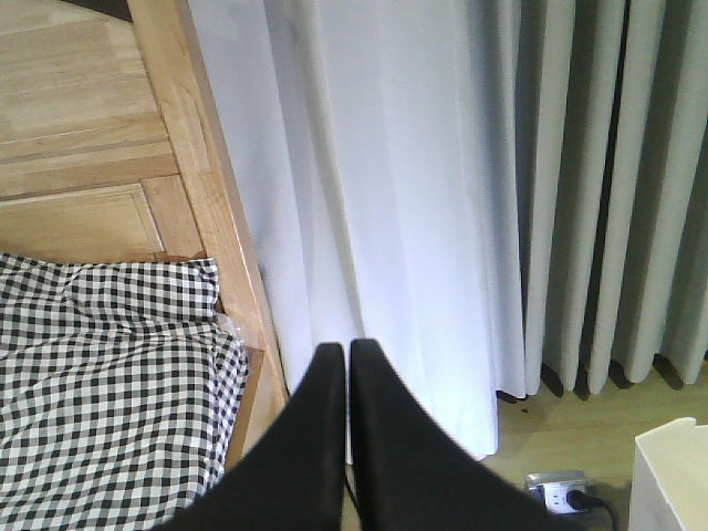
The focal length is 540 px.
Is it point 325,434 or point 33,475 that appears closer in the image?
point 325,434

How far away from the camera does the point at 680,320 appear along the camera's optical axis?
4.020ft

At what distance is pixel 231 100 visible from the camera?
907 mm

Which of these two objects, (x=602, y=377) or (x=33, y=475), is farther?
(x=602, y=377)

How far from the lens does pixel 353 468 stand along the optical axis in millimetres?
117

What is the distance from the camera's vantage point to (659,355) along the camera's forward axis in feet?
4.46

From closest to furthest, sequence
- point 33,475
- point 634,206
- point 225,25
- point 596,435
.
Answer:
point 33,475 → point 225,25 → point 634,206 → point 596,435

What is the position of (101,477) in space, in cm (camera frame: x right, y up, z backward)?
(-27.7, -27.1, -63.6)

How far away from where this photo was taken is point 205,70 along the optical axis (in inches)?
31.57

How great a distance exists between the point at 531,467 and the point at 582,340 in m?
0.30

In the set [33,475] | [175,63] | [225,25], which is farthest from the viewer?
[225,25]

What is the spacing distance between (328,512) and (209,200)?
0.81 meters

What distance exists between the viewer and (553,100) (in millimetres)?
949

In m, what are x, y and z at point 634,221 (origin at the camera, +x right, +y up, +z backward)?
(0.593, 0.040, -1.125)

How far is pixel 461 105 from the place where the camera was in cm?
86.8

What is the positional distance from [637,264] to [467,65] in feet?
2.00

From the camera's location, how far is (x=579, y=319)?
1183 mm

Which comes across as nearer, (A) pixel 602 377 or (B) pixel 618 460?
(B) pixel 618 460

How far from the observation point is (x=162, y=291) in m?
0.87

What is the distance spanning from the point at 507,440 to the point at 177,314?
793mm

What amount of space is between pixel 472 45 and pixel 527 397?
33.35 inches

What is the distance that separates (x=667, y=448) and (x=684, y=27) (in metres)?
0.67

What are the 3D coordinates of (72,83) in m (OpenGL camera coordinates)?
(-0.375, 0.220, -0.769)
